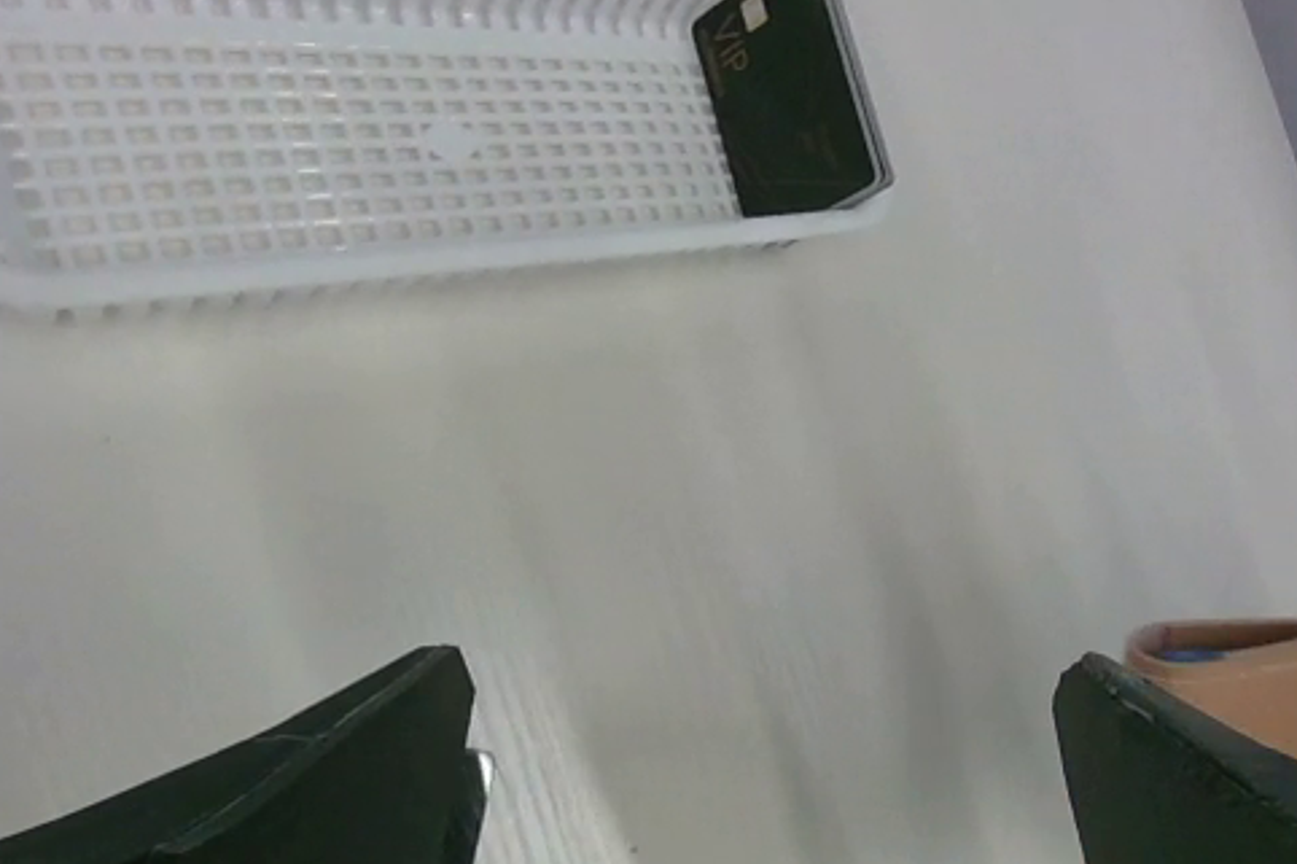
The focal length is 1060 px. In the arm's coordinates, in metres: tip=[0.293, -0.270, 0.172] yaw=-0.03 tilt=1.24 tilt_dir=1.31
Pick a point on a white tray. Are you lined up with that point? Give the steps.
White tray: pixel (265, 98)
Where the gripper would land if lowered vertically: (422, 764)
Gap right in the picture ≈ -0.064 m
Gap up in the picture ≈ 0.171 m
Picture right, in the arm's axes = (cos(yaw), sin(yaw)) = (cos(-0.03), sin(-0.03)) = (1.000, -0.030)
Picture up, in the arm's axes = (-sin(yaw), cos(yaw)) = (0.030, 1.000)
Move = gap right × picture right + gap up × picture up = -0.064 × (1.000, -0.030) + 0.171 × (0.030, 1.000) = (-0.059, 0.173) m
Goal = tip + move = (0.293, -0.270) + (-0.059, 0.173) = (0.234, -0.097) m
Distance to move = √((-0.059)² + 0.173²) = 0.183 m
Lined up (within 0.02 m)? 0.183 ≥ 0.02, so no
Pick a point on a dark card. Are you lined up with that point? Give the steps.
Dark card: pixel (803, 146)
Where the gripper would land if lowered vertically: (422, 764)
Gap right in the picture ≈ 0.094 m
Gap up in the picture ≈ 0.204 m
Picture right, in the arm's axes = (cos(yaw), sin(yaw)) = (cos(-0.03), sin(-0.03)) = (1.000, -0.030)
Picture up, in the arm's axes = (-sin(yaw), cos(yaw)) = (0.030, 1.000)
Move = gap right × picture right + gap up × picture up = 0.094 × (1.000, -0.030) + 0.204 × (0.030, 1.000) = (0.100, 0.201) m
Goal = tip + move = (0.293, -0.270) + (0.100, 0.201) = (0.393, -0.069) m
Distance to move = √(0.100² + 0.201²) = 0.225 m
Lined up (within 0.02 m)? 0.225 ≥ 0.02, so no
